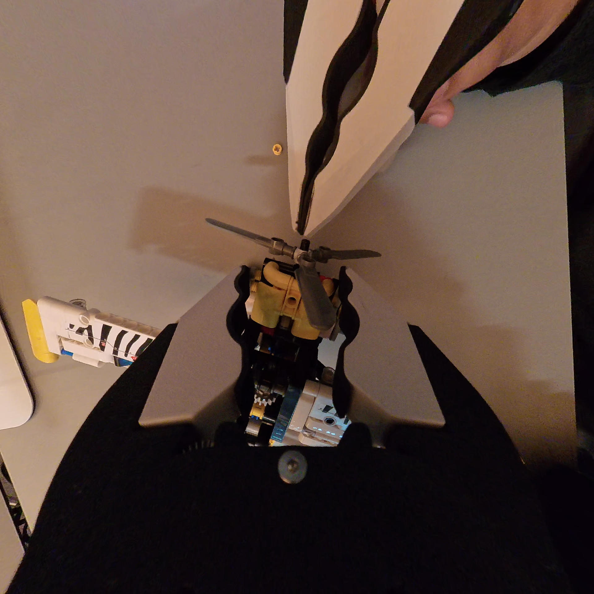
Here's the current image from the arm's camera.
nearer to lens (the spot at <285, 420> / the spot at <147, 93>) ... spot at <285, 420>
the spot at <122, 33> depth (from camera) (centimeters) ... 20
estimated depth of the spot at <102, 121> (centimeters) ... 21
